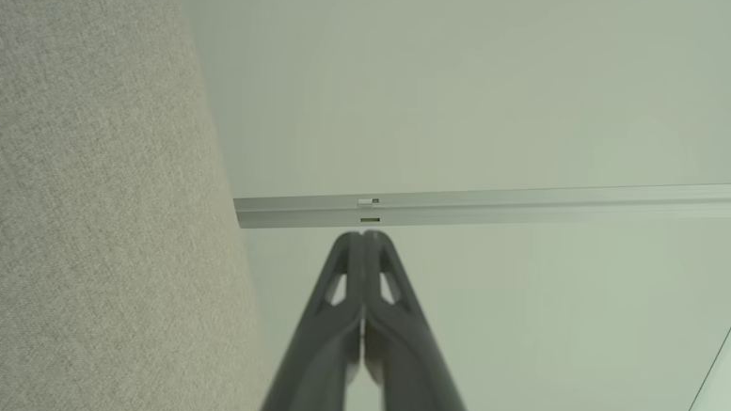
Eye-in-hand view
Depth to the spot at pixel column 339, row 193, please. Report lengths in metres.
Around 0.802 m.

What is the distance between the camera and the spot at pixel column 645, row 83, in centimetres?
Maybe 67.1 cm.

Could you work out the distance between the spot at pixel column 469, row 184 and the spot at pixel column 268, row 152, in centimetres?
Approximately 34.3 cm.

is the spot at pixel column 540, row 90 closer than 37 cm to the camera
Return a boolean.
false

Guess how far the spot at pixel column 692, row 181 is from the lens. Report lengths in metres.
Somewhere near 0.742 m.

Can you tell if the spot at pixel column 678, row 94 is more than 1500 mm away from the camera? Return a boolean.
false

